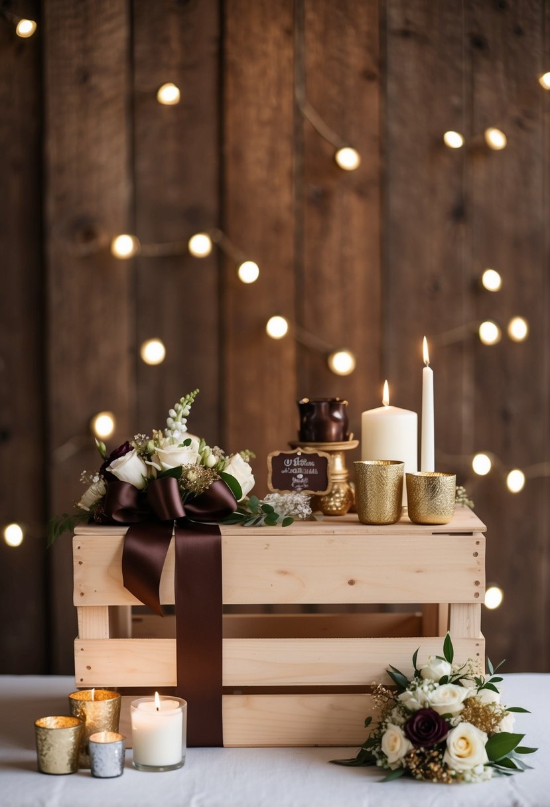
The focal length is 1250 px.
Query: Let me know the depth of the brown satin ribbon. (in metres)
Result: 1.36 m
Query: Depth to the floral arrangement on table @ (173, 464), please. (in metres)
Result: 1.41 m
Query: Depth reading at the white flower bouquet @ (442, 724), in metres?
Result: 1.30 m
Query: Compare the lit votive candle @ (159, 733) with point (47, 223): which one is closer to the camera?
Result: the lit votive candle @ (159, 733)
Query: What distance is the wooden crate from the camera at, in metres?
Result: 1.38 m
